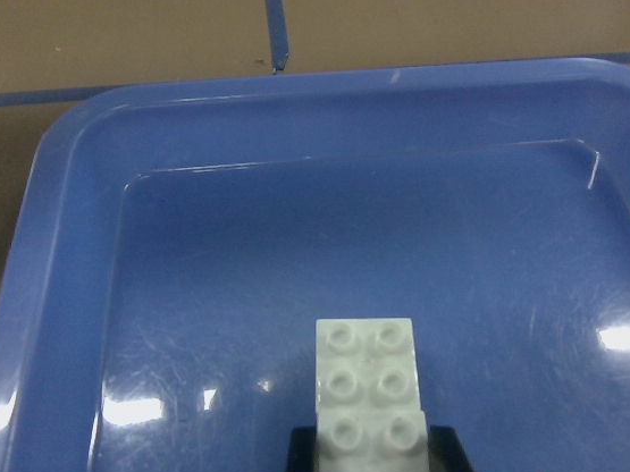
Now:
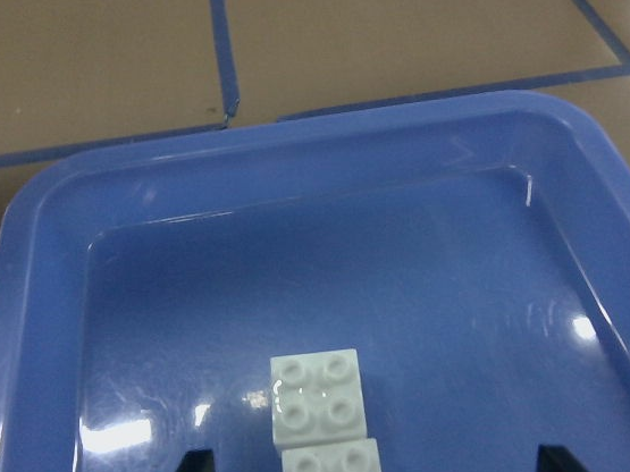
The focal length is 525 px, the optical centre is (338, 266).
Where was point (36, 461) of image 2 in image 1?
[57, 403]
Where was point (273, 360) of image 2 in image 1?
[319, 322]
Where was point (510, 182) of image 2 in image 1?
[577, 157]
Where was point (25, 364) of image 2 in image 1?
[52, 299]
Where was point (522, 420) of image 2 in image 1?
[586, 407]
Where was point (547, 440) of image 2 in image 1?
[614, 432]
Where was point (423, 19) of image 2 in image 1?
out of view
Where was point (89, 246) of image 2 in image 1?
[125, 186]
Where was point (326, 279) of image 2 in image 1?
[375, 242]
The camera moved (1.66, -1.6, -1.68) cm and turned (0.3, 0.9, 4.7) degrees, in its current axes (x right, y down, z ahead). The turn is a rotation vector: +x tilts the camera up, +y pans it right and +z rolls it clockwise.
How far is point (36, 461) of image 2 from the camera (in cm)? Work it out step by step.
Match in image 1: (57, 403)
Lens distortion: small
Corrected for the turn = (57, 403) rotated by (-0.3, -0.9, -4.7) degrees = (58, 430)
Parallax in y = 430 - 461 = -31 px
Pixels from centre = 430 - 266 = 164 px
Depth = (focal length * move down - pixels from centre * move ahead) / parallax = (525 * (-1.6) - 164 * (-1.68)) / (-31) = (-840 - (-275.52)) / (-31) = -564.48 / (-31) = 18.2 cm
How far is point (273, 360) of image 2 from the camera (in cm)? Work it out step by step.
Match in image 1: (319, 322)
Lens distortion: small
Corrected for the turn = (319, 322) rotated by (-0.3, -0.9, -4.7) degrees = (316, 327)
Parallax in x = 316 - 273 = 43 px
Pixels from centre = 316 - 338 = -22 px
Depth = (focal length * move right - pixels from centre * move ahead) / parallax = (525 * 1.66 - (-22) * (-1.68)) / 43 = (871.5 - 36.96) / 43 = 834.54 / 43 = 19.4 cm
